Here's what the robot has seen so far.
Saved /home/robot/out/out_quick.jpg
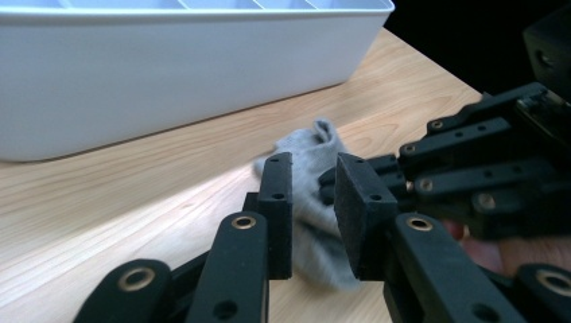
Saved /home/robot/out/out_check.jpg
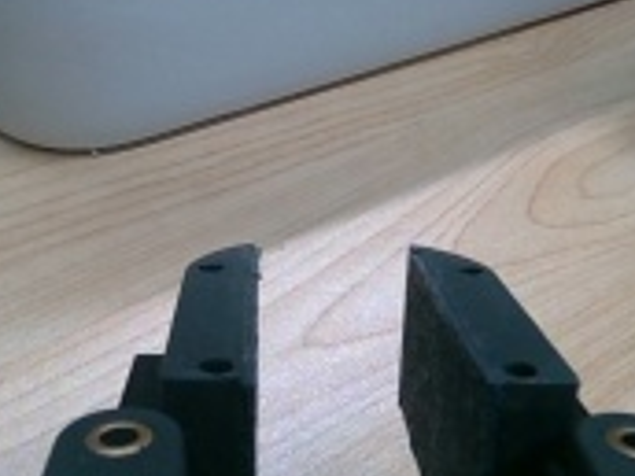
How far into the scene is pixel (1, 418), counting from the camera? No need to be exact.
0.14 m
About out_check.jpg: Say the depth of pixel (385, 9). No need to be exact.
0.22 m
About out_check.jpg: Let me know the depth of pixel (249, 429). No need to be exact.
0.07 m
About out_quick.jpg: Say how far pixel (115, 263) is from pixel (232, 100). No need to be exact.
0.12 m
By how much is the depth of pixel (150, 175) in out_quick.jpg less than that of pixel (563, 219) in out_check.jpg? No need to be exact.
0.05 m
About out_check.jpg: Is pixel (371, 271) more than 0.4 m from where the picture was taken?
no
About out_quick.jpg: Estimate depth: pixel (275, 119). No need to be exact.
0.22 m
